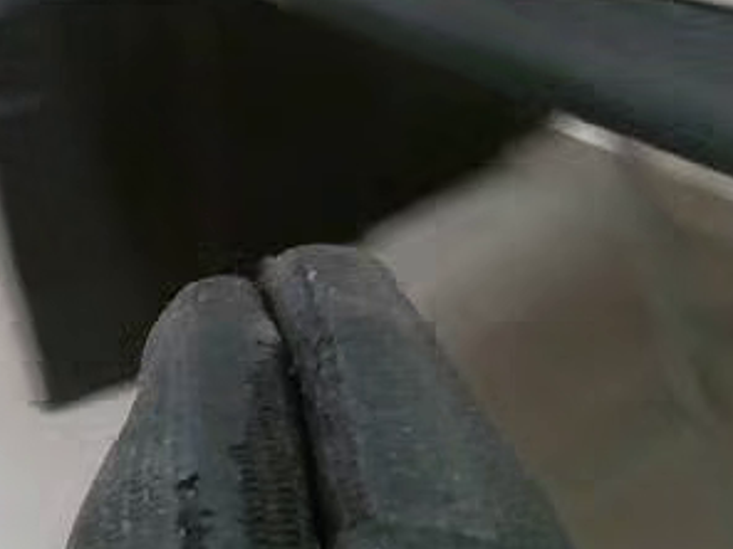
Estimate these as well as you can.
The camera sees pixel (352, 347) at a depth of 3.0 inches.
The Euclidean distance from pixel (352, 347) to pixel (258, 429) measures 0.4 inches.
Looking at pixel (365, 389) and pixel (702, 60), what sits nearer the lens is pixel (365, 389).
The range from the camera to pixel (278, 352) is 3.0 inches.
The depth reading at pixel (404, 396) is 2.8 inches.
